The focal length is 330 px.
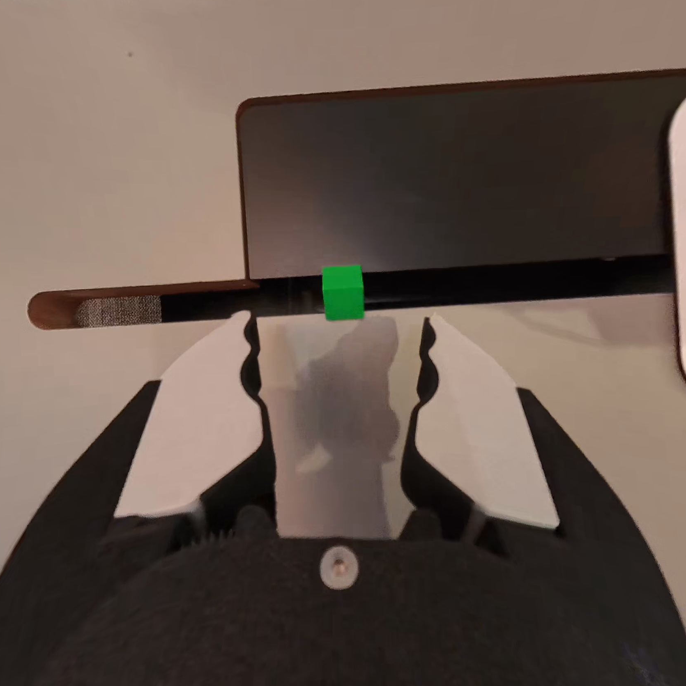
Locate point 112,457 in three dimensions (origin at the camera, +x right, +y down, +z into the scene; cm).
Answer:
(-4.8, 2.4, 6.9)

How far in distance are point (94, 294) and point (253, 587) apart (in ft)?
0.65

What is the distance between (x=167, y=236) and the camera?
0.580 feet

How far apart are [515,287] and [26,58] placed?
288 mm

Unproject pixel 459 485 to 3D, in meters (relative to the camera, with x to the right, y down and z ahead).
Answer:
(0.023, 0.028, 0.065)

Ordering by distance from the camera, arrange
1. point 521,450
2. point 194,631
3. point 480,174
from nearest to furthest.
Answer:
point 194,631, point 521,450, point 480,174

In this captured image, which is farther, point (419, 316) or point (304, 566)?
point (419, 316)

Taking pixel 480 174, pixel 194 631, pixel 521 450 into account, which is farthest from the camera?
pixel 480 174

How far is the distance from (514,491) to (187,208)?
19.0 cm

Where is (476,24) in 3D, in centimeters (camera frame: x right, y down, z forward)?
(7.0, -16.8, 17.2)

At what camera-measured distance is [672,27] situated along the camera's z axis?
0.561ft

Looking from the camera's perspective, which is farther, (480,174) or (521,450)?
(480,174)

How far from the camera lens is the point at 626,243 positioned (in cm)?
17.4

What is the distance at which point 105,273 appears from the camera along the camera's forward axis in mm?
177

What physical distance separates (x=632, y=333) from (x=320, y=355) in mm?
166

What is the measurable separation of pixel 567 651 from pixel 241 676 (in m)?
0.04

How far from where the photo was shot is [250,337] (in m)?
0.11

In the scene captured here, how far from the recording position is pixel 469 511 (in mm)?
64

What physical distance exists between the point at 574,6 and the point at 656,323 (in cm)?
17.2

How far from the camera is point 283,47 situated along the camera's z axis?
174mm

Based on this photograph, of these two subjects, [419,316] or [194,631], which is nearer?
[194,631]

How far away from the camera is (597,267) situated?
0.585 ft

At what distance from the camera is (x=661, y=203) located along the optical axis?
17.4cm
